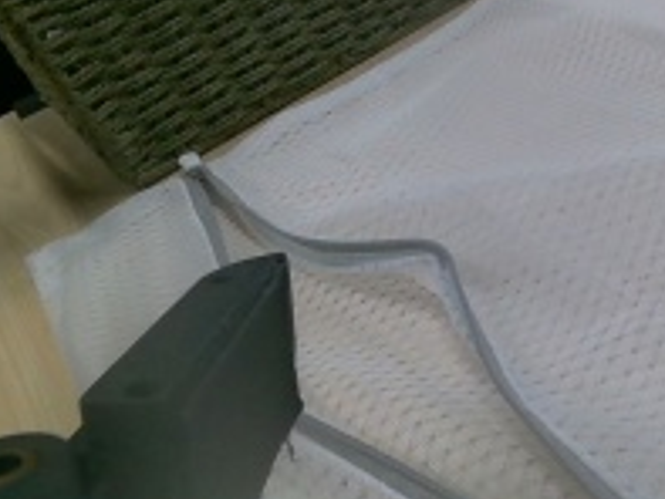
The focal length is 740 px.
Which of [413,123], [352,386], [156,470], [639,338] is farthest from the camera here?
[413,123]

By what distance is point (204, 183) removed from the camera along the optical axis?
394 millimetres

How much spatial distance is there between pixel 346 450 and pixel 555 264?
0.312ft

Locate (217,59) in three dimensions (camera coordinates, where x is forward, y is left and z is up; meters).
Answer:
(0.431, 0.061, 0.107)

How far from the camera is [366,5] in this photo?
0.457m

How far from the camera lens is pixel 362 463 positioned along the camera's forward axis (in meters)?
0.218

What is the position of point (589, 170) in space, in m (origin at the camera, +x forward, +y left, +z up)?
(0.286, -0.104, 0.032)

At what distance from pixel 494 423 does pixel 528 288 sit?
5.7cm

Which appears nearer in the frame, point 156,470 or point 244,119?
point 156,470

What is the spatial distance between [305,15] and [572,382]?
30.8cm

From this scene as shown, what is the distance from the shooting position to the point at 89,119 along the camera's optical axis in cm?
41.6

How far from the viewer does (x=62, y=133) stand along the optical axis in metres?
0.560

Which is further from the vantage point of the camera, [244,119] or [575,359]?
[244,119]

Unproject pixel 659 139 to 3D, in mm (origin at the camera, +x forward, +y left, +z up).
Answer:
(282, -134, 45)

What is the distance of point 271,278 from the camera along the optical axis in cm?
9.7

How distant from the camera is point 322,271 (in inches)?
11.96

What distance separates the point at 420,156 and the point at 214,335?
272mm

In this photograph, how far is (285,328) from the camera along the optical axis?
0.322 feet

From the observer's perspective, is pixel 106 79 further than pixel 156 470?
Yes

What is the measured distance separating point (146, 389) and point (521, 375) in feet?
0.536

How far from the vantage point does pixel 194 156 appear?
406 millimetres

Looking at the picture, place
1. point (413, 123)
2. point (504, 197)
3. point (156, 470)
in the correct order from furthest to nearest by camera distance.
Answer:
point (413, 123), point (504, 197), point (156, 470)

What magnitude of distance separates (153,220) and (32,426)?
115 millimetres
